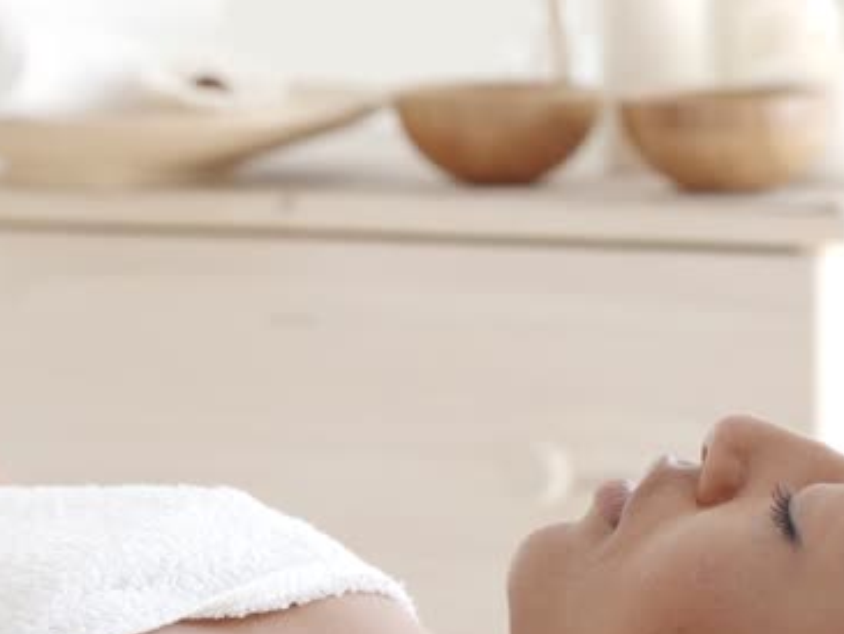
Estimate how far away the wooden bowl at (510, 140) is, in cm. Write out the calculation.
Opposite edges: (393, 108), (602, 108)
True size: about 20.4 cm
Size in pixels = 602 - 393 = 209 px
Focal length: about 3660 px
Depth = focal length * true size / size in pixels = 3660 * 20.4 / 209 = 357.2 cm
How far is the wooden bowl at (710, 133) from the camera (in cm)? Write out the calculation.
Opposite edges: (623, 133), (827, 118)
True size: about 19.5 cm
Size in pixels = sqrt((827 - 623)^2 + (133 - 118)^2) = 205 px
Depth = focal length * true size / size in pixels = 3660 * 19.5 / 205 = 348.1 cm
